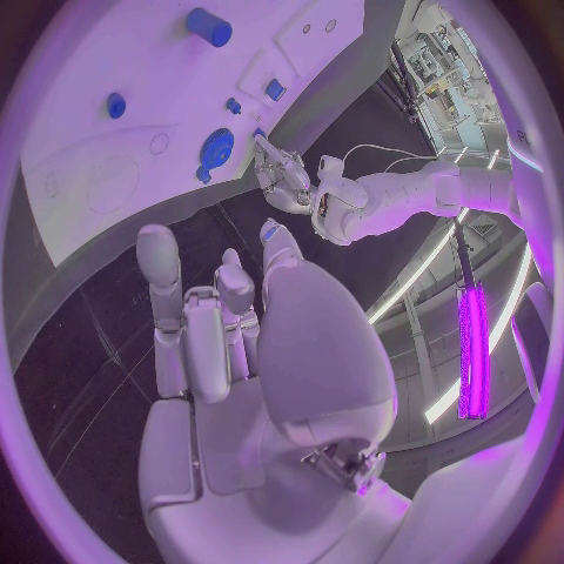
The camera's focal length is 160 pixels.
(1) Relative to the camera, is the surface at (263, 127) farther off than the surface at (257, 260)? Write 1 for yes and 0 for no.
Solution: 0
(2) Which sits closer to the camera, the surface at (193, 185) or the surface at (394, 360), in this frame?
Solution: The surface at (193, 185)
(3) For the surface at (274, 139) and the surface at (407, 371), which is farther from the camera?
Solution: The surface at (407, 371)
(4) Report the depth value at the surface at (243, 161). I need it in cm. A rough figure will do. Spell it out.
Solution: Thirty-two centimetres
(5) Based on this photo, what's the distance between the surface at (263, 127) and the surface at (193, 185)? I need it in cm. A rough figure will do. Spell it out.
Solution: Sixteen centimetres
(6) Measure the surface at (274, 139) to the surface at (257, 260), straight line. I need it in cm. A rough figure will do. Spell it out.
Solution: Seventy-four centimetres
